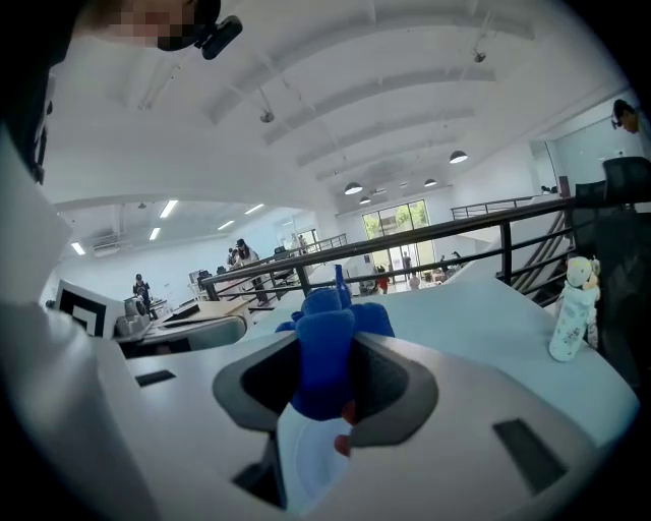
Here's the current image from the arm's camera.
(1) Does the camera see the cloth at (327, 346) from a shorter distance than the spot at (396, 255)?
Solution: Yes
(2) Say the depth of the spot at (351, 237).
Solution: Depth: 6.57 m.
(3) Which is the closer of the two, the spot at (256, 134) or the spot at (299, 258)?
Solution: Pretty sure it's the spot at (299, 258).
